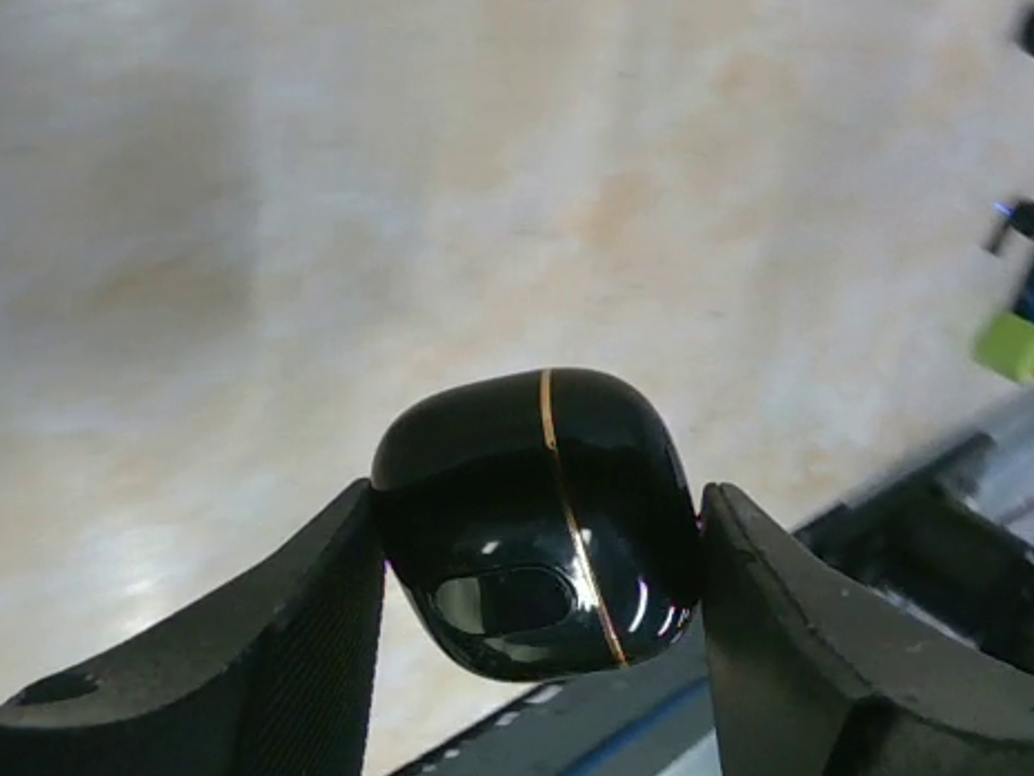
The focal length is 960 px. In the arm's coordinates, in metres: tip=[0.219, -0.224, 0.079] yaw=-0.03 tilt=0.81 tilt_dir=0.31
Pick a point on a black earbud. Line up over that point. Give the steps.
Black earbud: pixel (532, 499)
Where the gripper would land: (309, 341)
Gap right in the image ~ -0.014 m (measured in the arm's xy plane; from this camera angle, the point appears right of the landing spot)
Gap up in the image ~ 0.018 m (measured in the arm's xy plane; from this camera angle, the point appears below the landing spot)
Image right, in the arm's axes = (cos(yaw), sin(yaw)) = (cos(-0.03), sin(-0.03)) = (1.000, -0.030)
Image up, in the arm's axes = (-sin(yaw), cos(yaw)) = (0.030, 1.000)
Move = gap right * image right + gap up * image up = -0.014 * (1.000, -0.030) + 0.018 * (0.030, 1.000) = (-0.013, 0.018) m
Goal = tip + move = (0.219, -0.224) + (-0.013, 0.018) = (0.206, -0.206) m
Length of the move = sqrt((-0.013)**2 + 0.018**2) = 0.022 m
Lined up before moving (within 0.02 m)? 0.022 >= 0.02, so no
